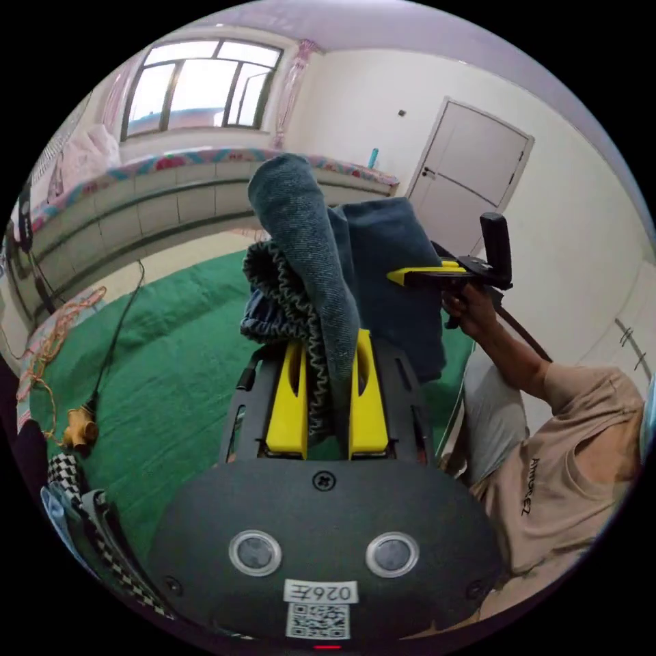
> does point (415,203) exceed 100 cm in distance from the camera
Yep
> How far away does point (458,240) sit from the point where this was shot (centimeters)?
~200.5 cm
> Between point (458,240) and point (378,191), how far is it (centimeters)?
~121.7 cm
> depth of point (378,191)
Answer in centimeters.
~201.8 cm
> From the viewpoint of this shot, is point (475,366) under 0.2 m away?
Nope
